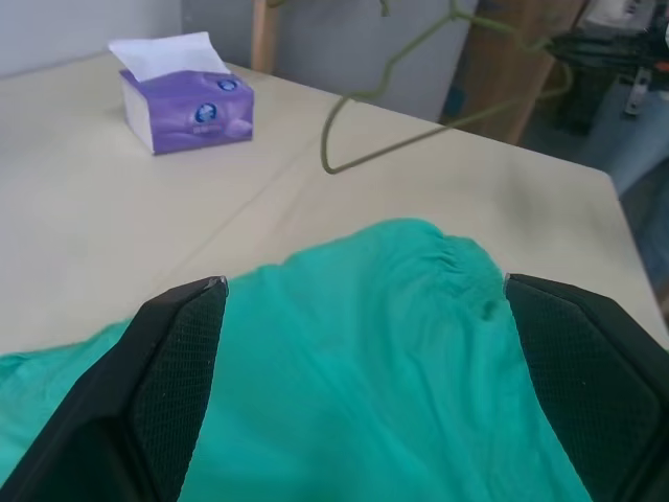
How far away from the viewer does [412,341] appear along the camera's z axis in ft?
0.876

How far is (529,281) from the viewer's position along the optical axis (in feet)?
0.315

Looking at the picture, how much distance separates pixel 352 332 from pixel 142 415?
0.201 m

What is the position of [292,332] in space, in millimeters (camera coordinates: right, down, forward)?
(-27, 50, 263)

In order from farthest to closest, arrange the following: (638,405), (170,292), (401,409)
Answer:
(401,409) > (170,292) > (638,405)

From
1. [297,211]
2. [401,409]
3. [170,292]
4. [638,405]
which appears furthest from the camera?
[297,211]

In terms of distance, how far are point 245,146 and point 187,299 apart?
42.9 cm

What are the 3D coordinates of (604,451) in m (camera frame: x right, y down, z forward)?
(0.045, 0.033, 0.068)

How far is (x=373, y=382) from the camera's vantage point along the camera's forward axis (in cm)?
23.5

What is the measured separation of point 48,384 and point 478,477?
0.222 m

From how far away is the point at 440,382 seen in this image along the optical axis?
24.2 centimetres

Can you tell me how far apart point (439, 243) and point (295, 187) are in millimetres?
168

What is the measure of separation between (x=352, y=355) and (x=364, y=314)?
1.32 inches

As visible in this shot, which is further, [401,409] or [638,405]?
[401,409]

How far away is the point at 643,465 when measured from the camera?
0.196 feet

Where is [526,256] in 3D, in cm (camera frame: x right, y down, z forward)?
(18.7, 0.3, 39.8)

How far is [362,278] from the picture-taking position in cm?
29.3

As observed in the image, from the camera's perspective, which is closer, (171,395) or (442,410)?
(171,395)

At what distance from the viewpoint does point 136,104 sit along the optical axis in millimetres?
431

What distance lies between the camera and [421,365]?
0.250 m

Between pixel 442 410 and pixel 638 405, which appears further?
pixel 442 410

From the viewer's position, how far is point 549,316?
0.085 metres

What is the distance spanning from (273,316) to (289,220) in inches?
5.32
